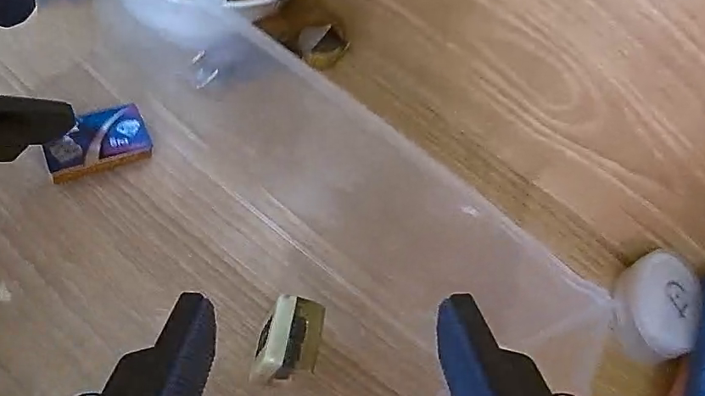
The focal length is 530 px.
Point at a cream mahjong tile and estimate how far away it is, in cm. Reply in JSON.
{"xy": [287, 337], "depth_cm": 16.3}
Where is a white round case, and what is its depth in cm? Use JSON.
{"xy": [657, 305], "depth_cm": 24.3}
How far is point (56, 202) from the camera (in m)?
0.201
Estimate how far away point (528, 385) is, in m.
0.082
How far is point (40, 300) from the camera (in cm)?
17.7
